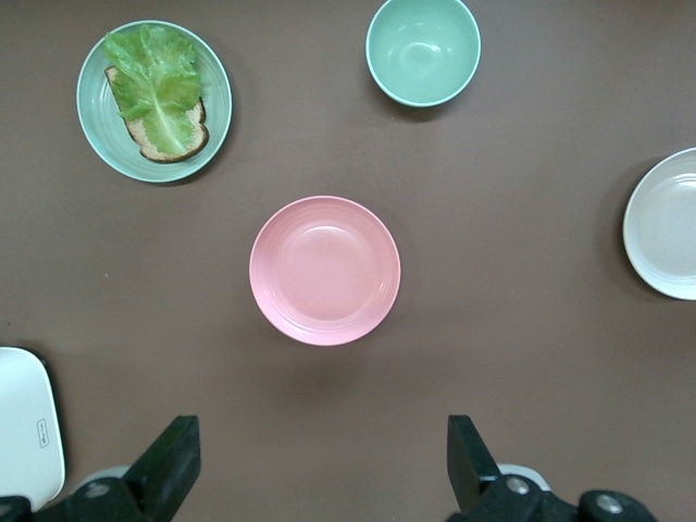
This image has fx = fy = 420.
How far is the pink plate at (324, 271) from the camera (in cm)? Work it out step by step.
Actual size ≈ 19.7 cm
Edges: (249, 271), (400, 271)
Size in pixels = 400 - 249 = 151 px
Distance from the camera = focal length × actual size / size in pixels = 420 × 19.7 / 151 = 54.8 cm
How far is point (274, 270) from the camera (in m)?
0.566
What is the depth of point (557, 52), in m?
0.537
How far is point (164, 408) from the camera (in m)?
0.602
